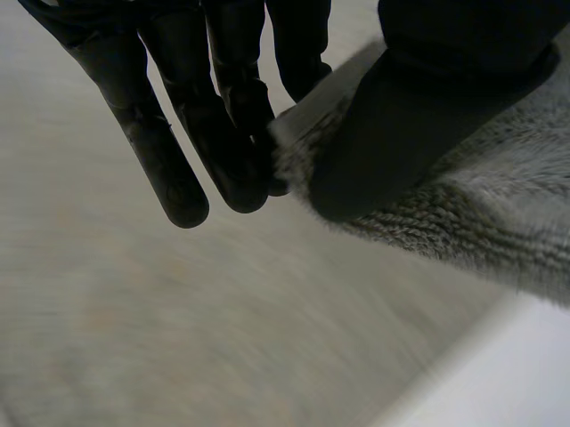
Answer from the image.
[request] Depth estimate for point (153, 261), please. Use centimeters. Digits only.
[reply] 58.0
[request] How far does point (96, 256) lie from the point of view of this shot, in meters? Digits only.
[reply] 0.573
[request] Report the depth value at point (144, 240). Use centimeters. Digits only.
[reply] 58.4
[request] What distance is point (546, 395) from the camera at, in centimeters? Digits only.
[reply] 41.9
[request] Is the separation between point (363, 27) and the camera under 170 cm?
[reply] yep
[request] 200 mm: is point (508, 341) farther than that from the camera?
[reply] yep
